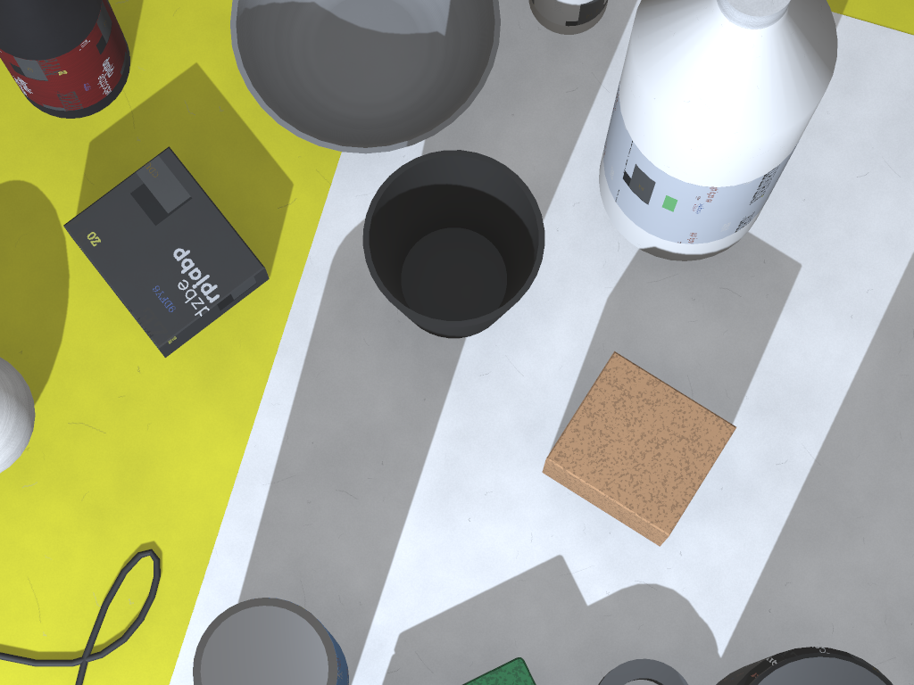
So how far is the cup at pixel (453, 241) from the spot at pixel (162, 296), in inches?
about 6.1 inches

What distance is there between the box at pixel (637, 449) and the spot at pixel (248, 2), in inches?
about 12.1 inches

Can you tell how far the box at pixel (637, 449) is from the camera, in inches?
about 45.0 inches

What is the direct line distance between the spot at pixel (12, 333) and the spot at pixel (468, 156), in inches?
about 10.4 inches

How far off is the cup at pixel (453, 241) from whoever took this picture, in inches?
about 47.7 inches

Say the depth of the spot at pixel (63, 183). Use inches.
about 48.1 inches

